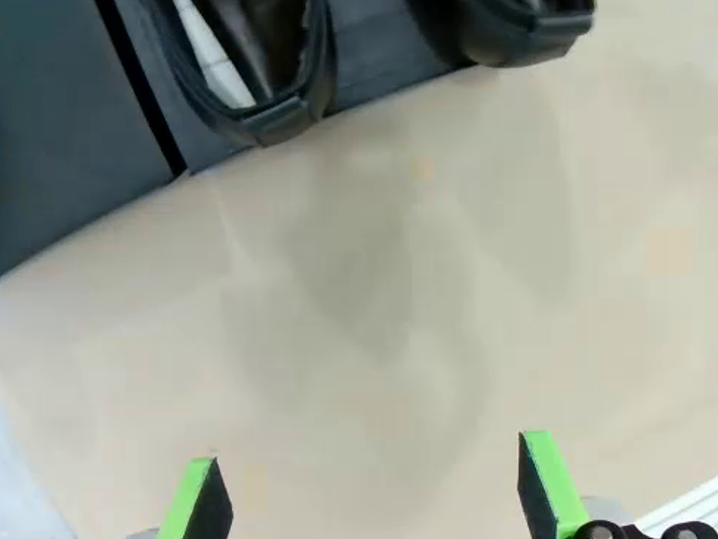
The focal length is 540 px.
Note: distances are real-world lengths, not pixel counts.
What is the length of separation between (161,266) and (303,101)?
0.210 meters

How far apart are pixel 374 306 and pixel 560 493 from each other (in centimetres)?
26.3

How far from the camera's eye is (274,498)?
15.11 inches

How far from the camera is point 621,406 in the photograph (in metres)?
0.373

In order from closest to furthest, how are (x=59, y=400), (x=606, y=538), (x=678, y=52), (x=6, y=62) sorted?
(x=606, y=538) < (x=6, y=62) < (x=678, y=52) < (x=59, y=400)

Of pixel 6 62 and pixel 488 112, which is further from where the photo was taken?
pixel 488 112

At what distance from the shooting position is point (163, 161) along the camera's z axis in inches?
11.03

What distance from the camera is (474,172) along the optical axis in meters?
0.347

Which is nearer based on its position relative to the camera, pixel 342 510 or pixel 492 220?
pixel 492 220

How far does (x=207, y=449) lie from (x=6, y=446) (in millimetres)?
1463

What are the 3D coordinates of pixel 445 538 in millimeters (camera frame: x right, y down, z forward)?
(70, 215, 390)

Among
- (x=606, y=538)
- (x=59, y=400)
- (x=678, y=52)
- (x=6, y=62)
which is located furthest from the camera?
(x=59, y=400)

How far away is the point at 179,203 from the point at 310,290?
10.8 cm

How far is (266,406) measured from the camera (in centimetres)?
37.2

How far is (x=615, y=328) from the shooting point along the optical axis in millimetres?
363

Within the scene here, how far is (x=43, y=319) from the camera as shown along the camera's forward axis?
362 mm

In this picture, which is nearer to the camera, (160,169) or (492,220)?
(160,169)

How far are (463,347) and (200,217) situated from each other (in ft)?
0.660

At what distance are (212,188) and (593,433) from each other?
335mm

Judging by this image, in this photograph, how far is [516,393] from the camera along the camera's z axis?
1.216 feet

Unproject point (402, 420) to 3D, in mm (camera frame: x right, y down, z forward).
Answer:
(31, 108, 373)

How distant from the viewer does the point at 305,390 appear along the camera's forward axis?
37.0cm

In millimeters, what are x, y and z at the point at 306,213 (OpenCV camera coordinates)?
(-34, -37, 351)
